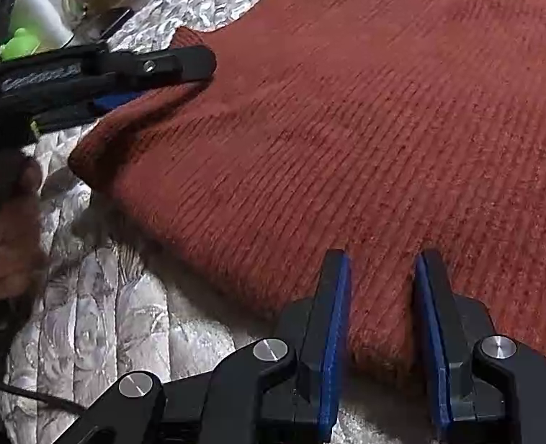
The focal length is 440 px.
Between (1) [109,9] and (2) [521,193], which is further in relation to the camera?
(1) [109,9]

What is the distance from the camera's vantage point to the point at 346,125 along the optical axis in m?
0.163

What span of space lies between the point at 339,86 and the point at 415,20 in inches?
2.36

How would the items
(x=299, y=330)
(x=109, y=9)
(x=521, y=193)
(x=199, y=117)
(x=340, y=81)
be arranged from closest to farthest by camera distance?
(x=299, y=330) < (x=521, y=193) < (x=340, y=81) < (x=199, y=117) < (x=109, y=9)

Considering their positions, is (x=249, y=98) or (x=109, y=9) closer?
(x=249, y=98)

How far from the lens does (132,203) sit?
7.61 inches

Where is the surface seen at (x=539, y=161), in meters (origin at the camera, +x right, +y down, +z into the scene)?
(0.084, -0.018, 0.122)

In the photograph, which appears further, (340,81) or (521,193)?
(340,81)

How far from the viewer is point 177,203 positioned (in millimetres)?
178

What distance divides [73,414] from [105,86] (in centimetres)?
14.1

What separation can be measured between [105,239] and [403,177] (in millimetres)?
160

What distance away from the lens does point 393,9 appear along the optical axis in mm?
204

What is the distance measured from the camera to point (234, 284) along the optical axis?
5.97 inches

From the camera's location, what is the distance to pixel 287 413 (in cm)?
7.4

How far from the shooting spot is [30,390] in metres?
0.194

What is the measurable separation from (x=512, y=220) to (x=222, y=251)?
9.7 centimetres

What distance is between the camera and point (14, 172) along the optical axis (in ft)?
0.618

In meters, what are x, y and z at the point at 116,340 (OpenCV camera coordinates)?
(-0.072, 0.054, 0.186)

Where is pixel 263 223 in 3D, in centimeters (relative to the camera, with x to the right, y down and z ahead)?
(-0.3, 0.1, 15.5)

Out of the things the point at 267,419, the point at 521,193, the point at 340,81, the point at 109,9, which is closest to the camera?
the point at 267,419

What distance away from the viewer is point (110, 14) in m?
0.465

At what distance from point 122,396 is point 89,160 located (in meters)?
0.168

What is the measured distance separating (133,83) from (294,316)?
0.136 m
